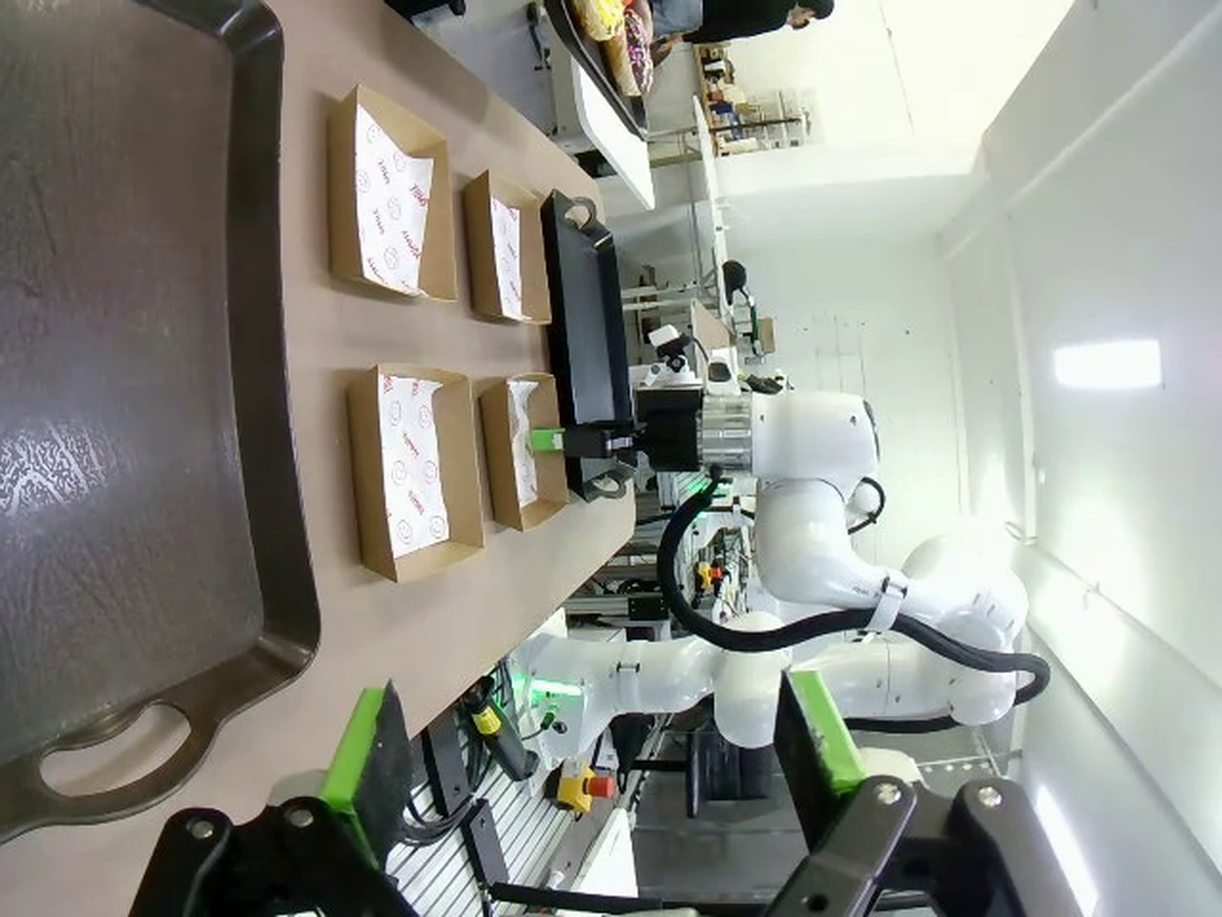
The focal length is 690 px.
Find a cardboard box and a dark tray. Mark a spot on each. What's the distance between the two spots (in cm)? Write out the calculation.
Cardboard box: pixel (451, 400), depth ≈ 54.4 cm
Dark tray: pixel (159, 577), depth ≈ 27.2 cm
Difference across the image ≈ 13.4 cm
Depth difference = 54.4 - 27.2 = 27.2 cm
Distance = √(difference across the image² + depth difference²) = √(13.4² + 27.2²) = 30.3 cm
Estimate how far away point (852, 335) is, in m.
4.425
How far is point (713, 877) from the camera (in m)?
3.827
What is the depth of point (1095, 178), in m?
2.455
